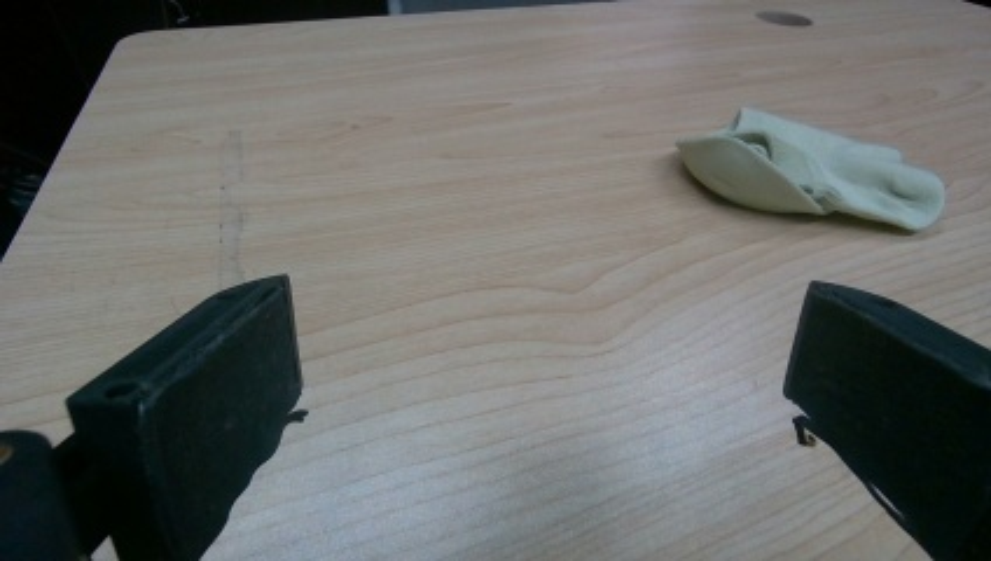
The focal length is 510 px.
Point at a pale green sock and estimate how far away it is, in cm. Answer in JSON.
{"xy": [781, 167], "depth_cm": 23.4}
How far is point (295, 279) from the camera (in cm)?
18.9
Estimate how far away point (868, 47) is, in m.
0.417
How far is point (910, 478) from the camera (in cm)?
6.9
